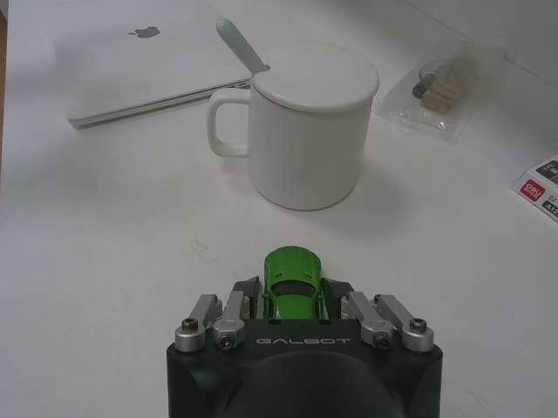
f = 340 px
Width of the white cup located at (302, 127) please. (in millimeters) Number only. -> 112
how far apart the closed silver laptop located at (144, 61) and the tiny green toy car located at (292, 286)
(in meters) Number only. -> 0.331
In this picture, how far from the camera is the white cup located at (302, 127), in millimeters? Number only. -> 212
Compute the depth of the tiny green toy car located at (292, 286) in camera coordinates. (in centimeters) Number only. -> 20.3
